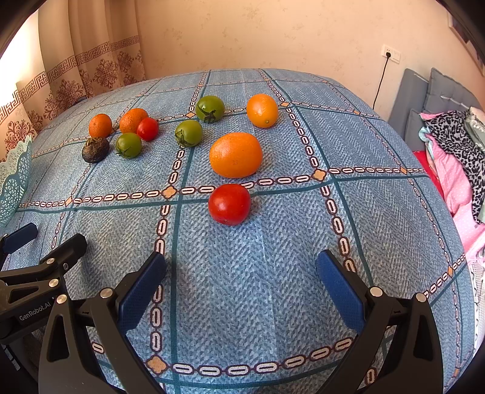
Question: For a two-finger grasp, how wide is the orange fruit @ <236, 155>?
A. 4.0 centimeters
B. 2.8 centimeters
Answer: A

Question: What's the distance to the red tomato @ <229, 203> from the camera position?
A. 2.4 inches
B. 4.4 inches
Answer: B

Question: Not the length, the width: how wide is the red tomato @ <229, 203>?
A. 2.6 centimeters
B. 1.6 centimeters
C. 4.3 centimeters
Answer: A

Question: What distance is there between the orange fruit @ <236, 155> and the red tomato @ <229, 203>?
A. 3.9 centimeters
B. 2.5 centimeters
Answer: A

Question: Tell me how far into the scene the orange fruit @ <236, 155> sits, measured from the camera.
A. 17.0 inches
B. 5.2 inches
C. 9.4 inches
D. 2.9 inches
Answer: B

